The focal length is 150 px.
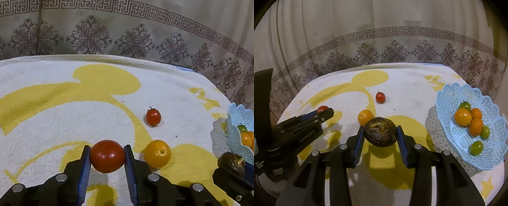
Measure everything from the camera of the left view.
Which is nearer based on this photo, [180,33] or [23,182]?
[23,182]

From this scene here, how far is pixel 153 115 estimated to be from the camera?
0.238m

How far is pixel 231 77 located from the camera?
0.561 meters

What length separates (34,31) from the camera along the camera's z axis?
13.22 inches

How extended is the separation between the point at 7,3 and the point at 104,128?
17.26 inches

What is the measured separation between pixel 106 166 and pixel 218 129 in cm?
28.0

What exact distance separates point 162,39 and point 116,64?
217 mm

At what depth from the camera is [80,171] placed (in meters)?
0.082

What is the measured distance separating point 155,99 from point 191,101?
95 mm

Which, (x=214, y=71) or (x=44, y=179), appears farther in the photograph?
(x=214, y=71)

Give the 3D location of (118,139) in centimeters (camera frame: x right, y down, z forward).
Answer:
(-1.1, 5.3, 20.7)

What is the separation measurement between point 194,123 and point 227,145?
0.288ft

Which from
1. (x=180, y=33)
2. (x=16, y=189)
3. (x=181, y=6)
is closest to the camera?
(x=16, y=189)

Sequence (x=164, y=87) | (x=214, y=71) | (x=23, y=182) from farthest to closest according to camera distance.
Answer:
(x=214, y=71)
(x=164, y=87)
(x=23, y=182)

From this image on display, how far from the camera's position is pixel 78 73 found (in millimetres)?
316

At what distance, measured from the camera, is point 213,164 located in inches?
8.03

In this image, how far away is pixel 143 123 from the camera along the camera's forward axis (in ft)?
0.807

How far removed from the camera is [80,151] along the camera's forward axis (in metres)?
0.177

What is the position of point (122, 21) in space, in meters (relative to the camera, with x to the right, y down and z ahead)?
(-0.005, -0.248, 0.402)

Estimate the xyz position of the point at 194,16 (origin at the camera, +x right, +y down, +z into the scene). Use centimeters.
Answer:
(25.8, -31.6, 43.1)

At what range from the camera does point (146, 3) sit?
1.238 feet

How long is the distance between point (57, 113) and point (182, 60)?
0.518 metres

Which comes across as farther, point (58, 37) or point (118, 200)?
point (58, 37)
